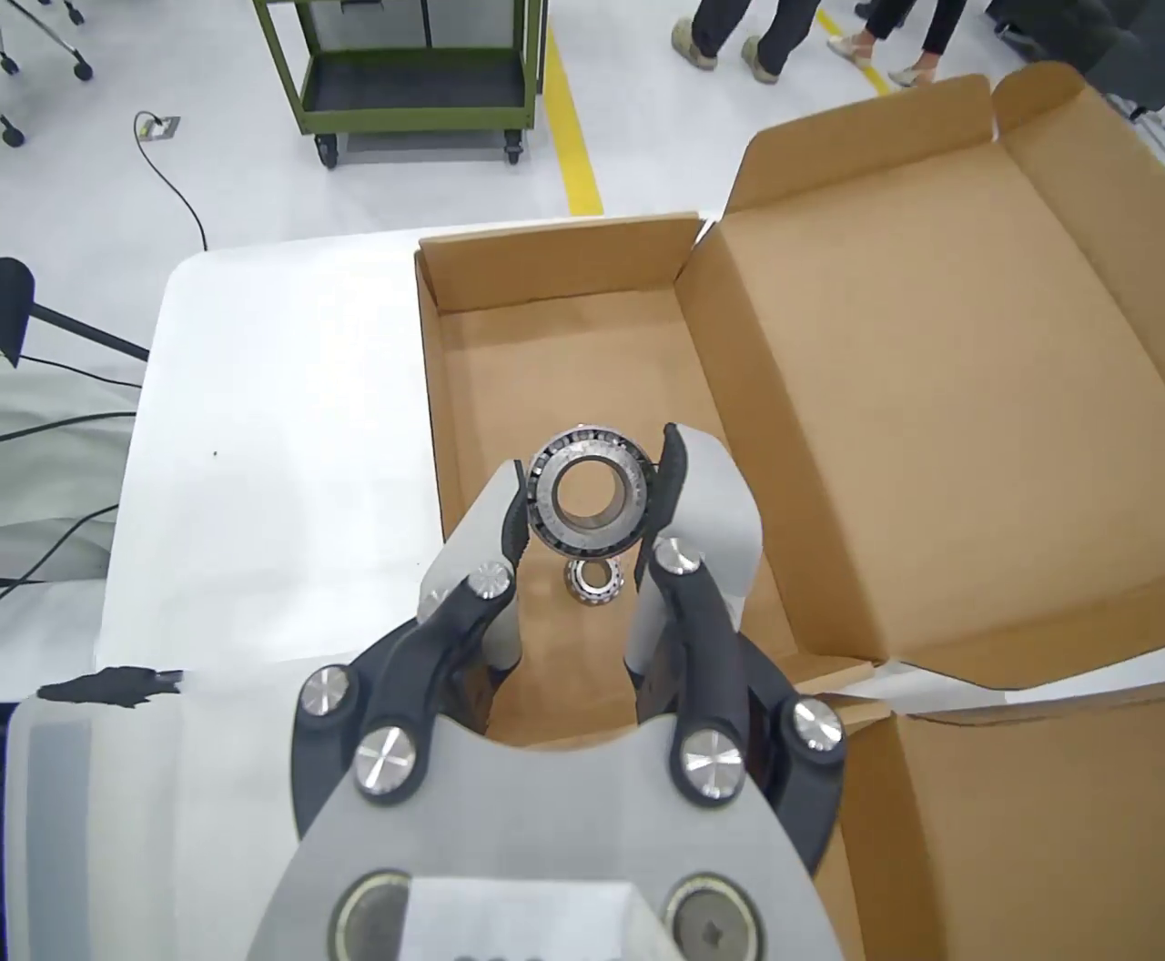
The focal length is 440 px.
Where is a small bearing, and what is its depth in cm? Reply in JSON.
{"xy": [584, 591], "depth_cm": 26.8}
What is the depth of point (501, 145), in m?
1.305
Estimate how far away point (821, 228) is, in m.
0.291
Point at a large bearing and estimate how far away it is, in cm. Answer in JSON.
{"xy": [601, 535], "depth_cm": 12.2}
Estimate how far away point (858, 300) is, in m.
0.270
